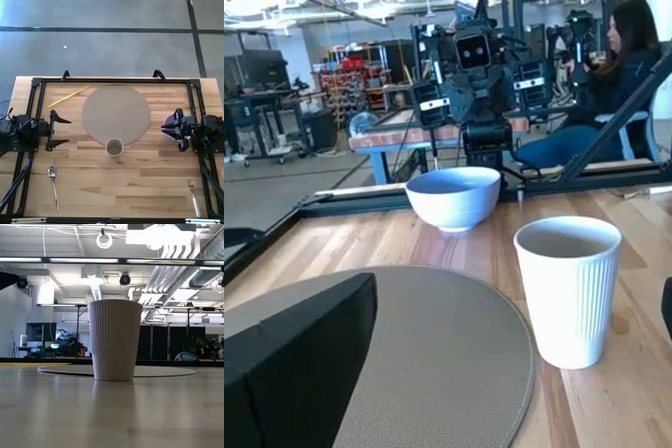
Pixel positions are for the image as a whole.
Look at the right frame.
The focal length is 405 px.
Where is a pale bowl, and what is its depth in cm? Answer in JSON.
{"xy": [453, 200], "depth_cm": 59.0}
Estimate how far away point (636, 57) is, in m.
1.97
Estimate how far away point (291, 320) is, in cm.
7.6
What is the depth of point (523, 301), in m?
0.44
